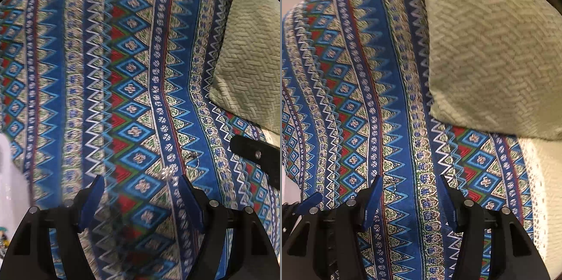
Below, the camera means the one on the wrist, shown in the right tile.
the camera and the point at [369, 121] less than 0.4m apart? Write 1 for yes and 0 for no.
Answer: 1
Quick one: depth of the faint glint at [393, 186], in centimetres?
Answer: 18.5cm
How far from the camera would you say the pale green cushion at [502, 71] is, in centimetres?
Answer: 11.9cm
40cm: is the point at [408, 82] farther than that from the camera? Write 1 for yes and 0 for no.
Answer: 0
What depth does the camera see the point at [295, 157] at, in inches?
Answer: 8.7in
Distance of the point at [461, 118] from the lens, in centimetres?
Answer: 20.2cm
